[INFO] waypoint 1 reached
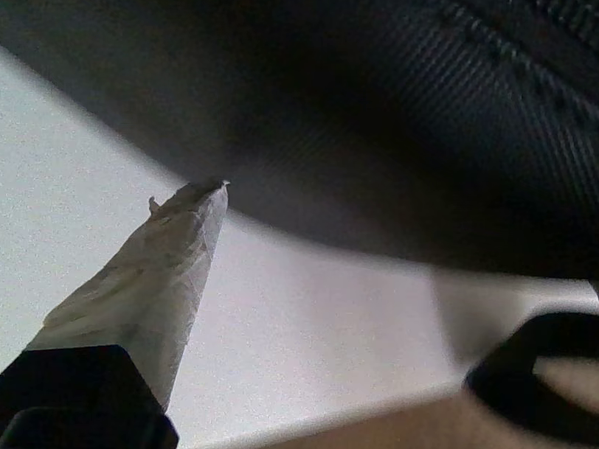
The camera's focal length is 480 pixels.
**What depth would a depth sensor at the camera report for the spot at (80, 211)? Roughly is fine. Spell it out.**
twenty-one centimetres

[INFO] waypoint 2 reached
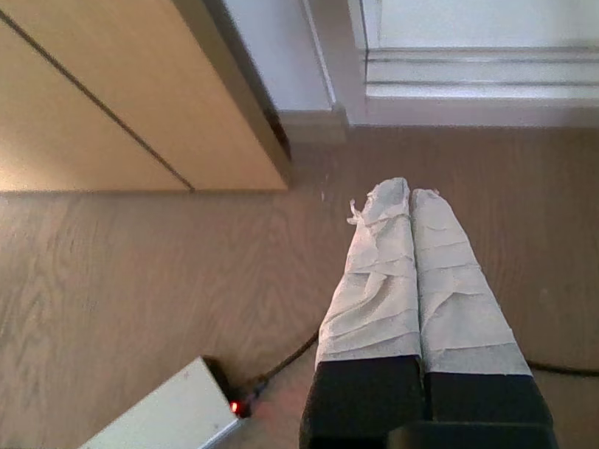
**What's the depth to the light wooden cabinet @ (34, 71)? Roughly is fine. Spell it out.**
forty-seven centimetres

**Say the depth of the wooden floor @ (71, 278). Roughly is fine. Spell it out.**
seventy-eight centimetres

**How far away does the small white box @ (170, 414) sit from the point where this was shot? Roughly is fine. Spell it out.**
sixty-three centimetres

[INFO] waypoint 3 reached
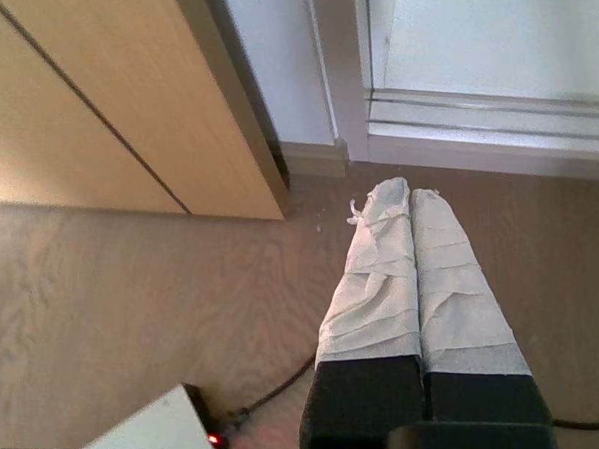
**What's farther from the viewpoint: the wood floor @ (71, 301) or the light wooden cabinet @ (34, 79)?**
the wood floor

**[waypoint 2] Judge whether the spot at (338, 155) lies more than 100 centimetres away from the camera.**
no

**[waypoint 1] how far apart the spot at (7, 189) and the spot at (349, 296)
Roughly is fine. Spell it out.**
fifteen centimetres

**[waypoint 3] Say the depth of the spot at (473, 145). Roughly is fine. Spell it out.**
seventy-two centimetres

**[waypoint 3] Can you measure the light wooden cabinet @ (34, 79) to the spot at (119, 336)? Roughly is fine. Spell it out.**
thirty-nine centimetres

